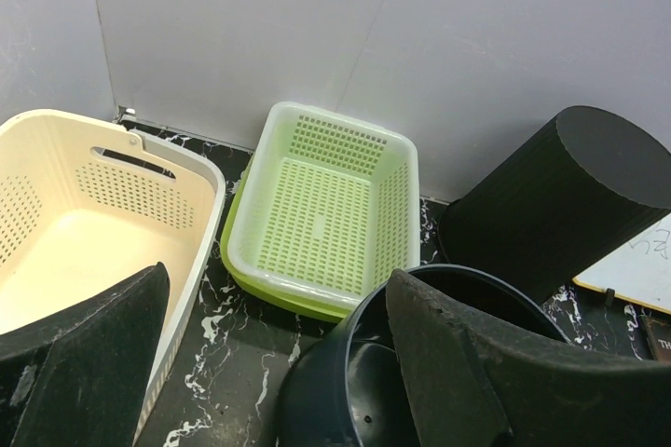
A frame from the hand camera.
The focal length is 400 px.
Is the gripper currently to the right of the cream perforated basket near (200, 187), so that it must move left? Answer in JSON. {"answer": true}
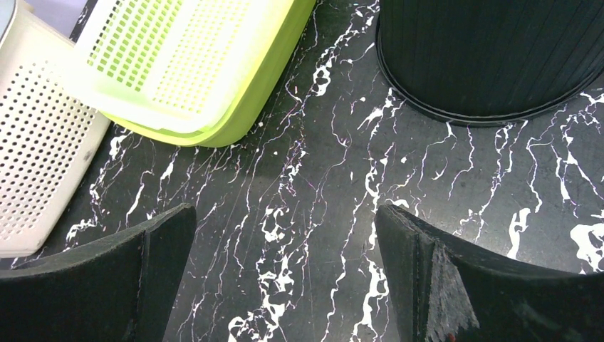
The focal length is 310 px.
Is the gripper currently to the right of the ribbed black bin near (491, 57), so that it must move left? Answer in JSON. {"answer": false}
